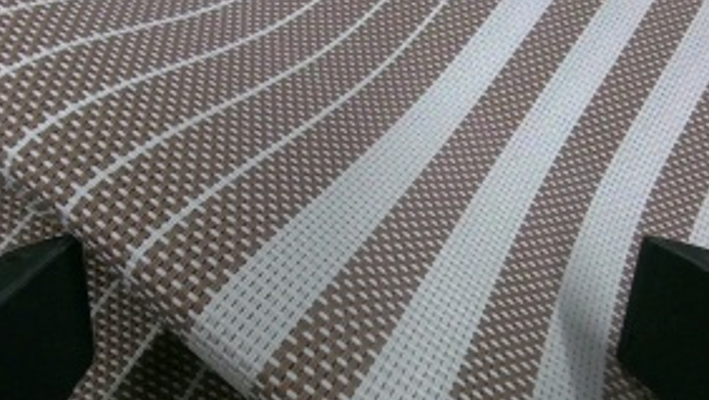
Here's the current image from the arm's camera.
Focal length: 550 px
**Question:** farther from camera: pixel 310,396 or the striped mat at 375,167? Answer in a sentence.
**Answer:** In terms of distance to the camera, between pixel 310,396 and the striped mat at 375,167 the larger belongs to the striped mat at 375,167.

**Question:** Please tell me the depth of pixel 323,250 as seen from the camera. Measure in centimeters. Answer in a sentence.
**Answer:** The z-distance from the camera to pixel 323,250 is 9.1 centimeters.

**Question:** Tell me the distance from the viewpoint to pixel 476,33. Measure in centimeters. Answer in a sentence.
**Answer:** Pixel 476,33 is at a depth of 15.2 centimeters.

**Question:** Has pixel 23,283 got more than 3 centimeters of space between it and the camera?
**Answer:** yes

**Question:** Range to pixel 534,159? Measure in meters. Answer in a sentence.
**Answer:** Looking through the camera, pixel 534,159 is about 0.126 meters away.

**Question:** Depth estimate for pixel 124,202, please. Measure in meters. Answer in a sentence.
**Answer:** The estimated depth of pixel 124,202 from the camera is 0.085 meters.

